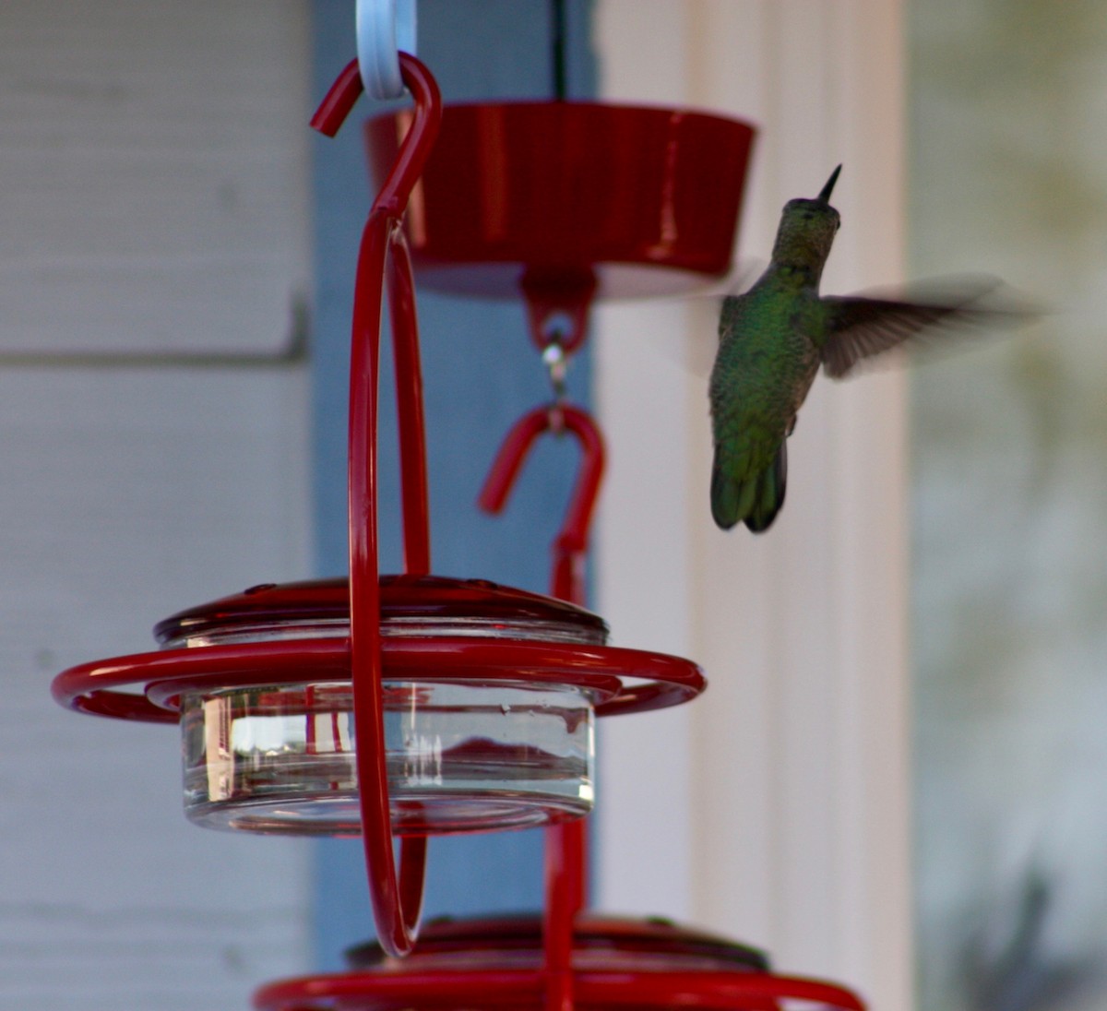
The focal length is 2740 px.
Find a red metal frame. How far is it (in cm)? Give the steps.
Pixel: (532, 991)
Edge pixels: (254, 995), (856, 995)
Size in the image = 856 − 254 = 602 px
Real size ≈ 17.3 cm
Distance from the camera = focal length × real size ÷ size in the image = 2740 × 17.3 ÷ 602 = 78.7 cm
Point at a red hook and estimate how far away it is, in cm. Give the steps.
Pixel: (365, 572)
Edge pixels: (386, 950), (405, 53)
Size in the image = √((405 − 386)² + (950 − 53)²) = 897 px
Real size ≈ 21.0 cm
Distance from the camera = focal length × real size ÷ size in the image = 2740 × 21.0 ÷ 897 = 64.1 cm
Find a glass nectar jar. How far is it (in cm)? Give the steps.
Pixel: (424, 716)
Edge pixels: (182, 719), (593, 712)
Size in the image = √((593 − 182)² + (719 − 712)²) = 411 px
Real size ≈ 10.1 cm
Distance from the camera = focal length × real size ÷ size in the image = 2740 × 10.1 ÷ 411 = 67.3 cm
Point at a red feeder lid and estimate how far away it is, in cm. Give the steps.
Pixel: (393, 612)
Edge pixels: (154, 628), (596, 614)
Size in the image = √((596 − 154)² + (628 − 614)²) = 442 px
Real size ≈ 10.6 cm
Distance from the camera = focal length × real size ÷ size in the image = 2740 × 10.6 ÷ 442 = 65.7 cm
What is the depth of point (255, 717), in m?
0.67
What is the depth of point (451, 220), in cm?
94.1
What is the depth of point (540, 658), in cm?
63.1
